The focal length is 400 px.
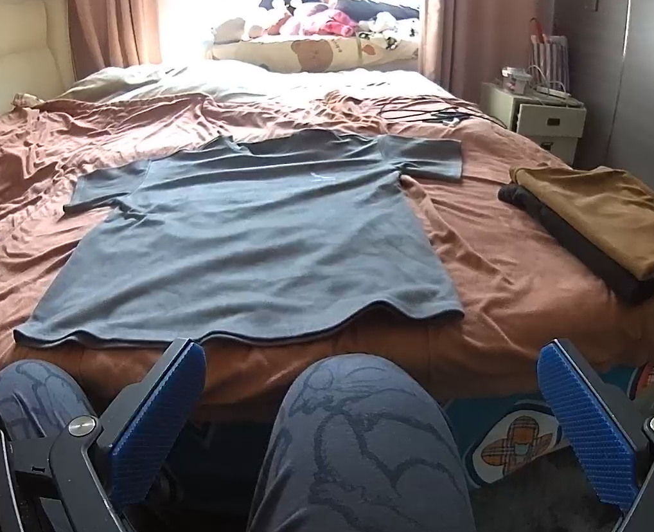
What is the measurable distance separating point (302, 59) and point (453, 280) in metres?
1.716

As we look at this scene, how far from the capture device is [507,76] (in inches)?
60.11

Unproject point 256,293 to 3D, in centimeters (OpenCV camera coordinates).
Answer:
(-8.2, 3.2, 45.9)

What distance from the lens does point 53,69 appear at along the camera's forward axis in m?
1.481

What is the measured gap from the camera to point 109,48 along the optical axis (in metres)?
1.567

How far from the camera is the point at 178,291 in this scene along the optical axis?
0.463m

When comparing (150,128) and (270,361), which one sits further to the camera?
(150,128)

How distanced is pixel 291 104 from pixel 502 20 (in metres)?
1.282

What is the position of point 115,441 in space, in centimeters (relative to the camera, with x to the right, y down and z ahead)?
(-4.7, 3.9, 7.3)

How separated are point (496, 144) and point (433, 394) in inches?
26.58

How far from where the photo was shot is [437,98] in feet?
4.063

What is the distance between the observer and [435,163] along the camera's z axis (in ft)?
2.607

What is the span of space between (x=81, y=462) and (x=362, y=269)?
0.446m

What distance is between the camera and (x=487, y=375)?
15.30 inches

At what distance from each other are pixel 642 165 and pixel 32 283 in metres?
1.958

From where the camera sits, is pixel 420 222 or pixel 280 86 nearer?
pixel 420 222

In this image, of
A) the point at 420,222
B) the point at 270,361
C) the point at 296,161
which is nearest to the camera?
the point at 270,361

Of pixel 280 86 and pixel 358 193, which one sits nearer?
pixel 358 193

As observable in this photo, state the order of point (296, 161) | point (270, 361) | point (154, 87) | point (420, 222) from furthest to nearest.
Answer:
point (154, 87) → point (296, 161) → point (420, 222) → point (270, 361)

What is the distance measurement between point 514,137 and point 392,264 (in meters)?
0.627

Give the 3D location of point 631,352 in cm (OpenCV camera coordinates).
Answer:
(42.1, 13.7, 43.3)

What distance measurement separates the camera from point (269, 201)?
665 mm

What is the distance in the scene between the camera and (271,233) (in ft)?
1.880
